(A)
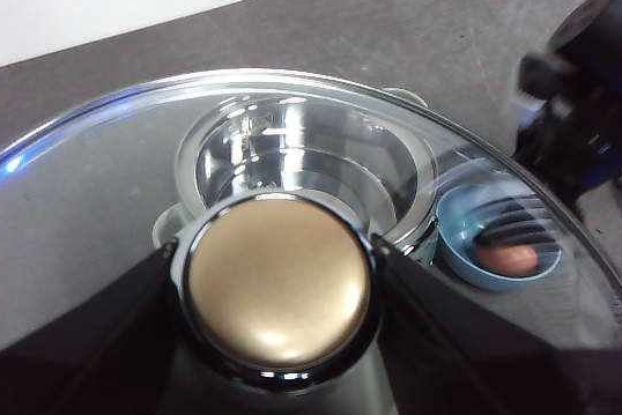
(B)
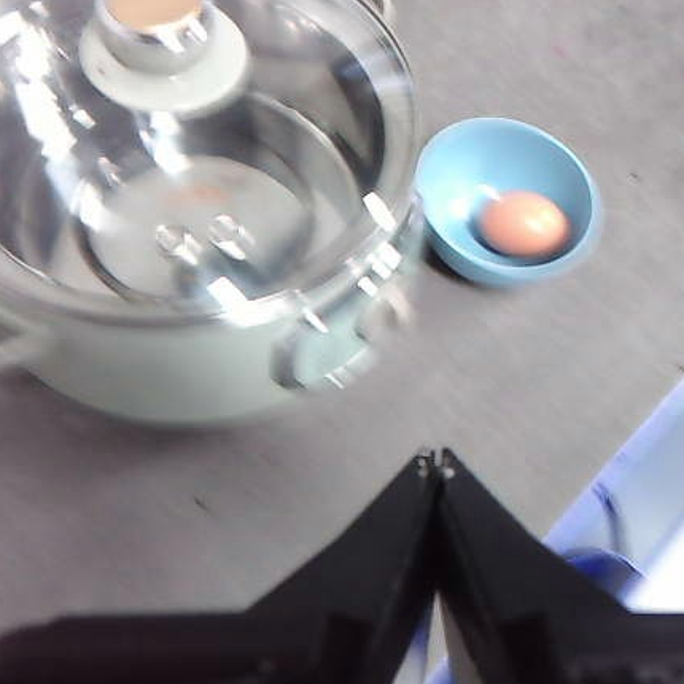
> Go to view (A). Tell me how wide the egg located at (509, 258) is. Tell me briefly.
2.8 cm wide.
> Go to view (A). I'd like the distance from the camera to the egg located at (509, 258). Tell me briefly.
Roughly 50.0 cm from the viewpoint.
